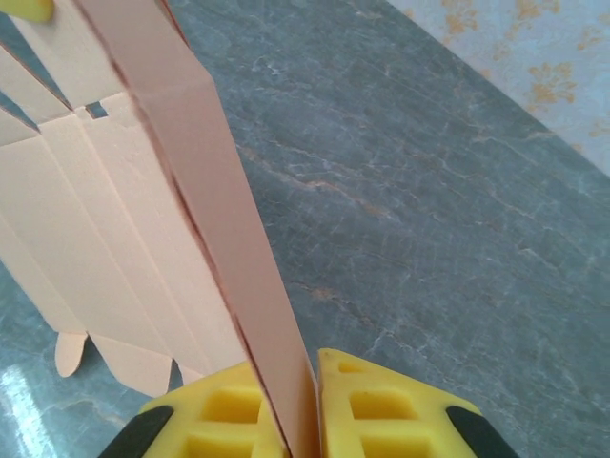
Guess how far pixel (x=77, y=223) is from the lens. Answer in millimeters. roughly 189 millimeters
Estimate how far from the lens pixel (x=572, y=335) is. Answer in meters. roughly 0.327 meters
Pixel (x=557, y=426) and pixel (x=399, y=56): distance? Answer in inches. roughly 16.7 inches
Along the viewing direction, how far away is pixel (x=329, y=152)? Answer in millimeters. roughly 398 millimeters
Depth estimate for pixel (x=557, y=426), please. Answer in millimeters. roughly 293 millimeters
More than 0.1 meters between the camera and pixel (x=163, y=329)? yep
